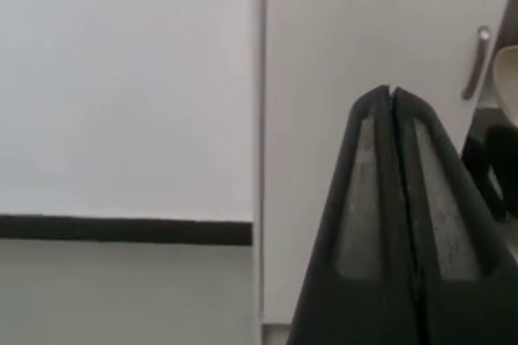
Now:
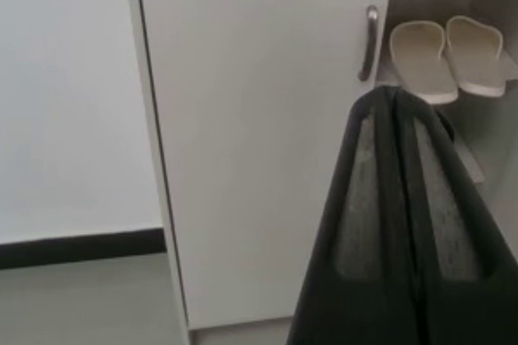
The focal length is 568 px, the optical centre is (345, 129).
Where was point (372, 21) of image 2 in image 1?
[482, 41]
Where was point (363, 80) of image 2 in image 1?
[466, 99]
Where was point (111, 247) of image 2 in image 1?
[200, 234]
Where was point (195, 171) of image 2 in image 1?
[293, 170]
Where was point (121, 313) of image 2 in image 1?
[203, 297]
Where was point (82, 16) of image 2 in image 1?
[203, 15]
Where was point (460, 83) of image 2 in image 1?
out of view
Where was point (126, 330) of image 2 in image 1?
[206, 315]
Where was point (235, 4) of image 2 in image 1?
[351, 14]
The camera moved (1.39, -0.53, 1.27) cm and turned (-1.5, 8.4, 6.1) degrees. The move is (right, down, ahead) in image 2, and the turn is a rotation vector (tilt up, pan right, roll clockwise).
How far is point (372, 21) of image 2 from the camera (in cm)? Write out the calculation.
In image 1: (482, 41)
Lens distortion: small
Without the rotation = (482, 41) rotated by (1.5, -8.4, -6.1) degrees = (386, 18)
Shift in x = 386 - 372 = 14 px
Pixels from centre = 386 - 345 = 41 px
Depth = (focal length * move right - pixels from centre * move ahead) / shift = (568 * 1.39 - 41 * 1.27) / 14 = (789.52 - 52.07) / 14 = 737.45 / 14 = 52.7 cm
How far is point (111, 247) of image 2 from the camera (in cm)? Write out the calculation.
In image 1: (200, 234)
Lens distortion: small
Without the rotation = (200, 234) rotated by (1.5, -8.4, -6.1) degrees = (120, 243)
Shift in x = 120 - 111 = 9 px, too small to triangulate
Depth ≈ 100.9 cm
